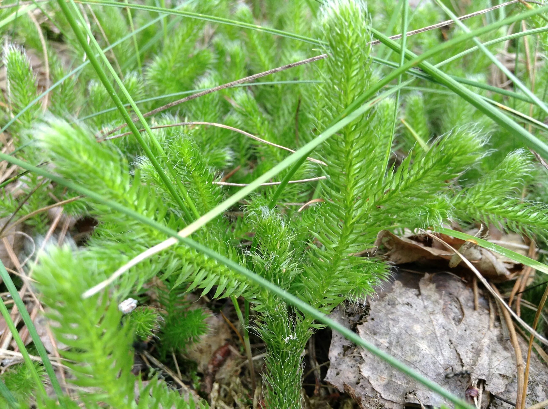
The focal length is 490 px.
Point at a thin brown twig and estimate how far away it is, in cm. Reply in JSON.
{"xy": [218, 126], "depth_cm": 12.5}
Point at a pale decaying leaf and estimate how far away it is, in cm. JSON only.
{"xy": [441, 254], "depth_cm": 12.5}
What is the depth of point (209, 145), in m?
0.137
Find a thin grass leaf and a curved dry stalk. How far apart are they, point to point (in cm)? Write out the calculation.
Thin grass leaf: at (201, 90), depth ≈ 13.3 cm
Curved dry stalk: at (223, 87), depth ≈ 11.8 cm
Difference across the image ≈ 0.8 cm
Depth difference = 13.3 − 11.8 = 1.5 cm
Total distance = √(difference across the image² + depth difference²) = √(0.8² + 1.5²) = 1.7 cm
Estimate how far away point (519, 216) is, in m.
0.113
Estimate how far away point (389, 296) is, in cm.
12.2
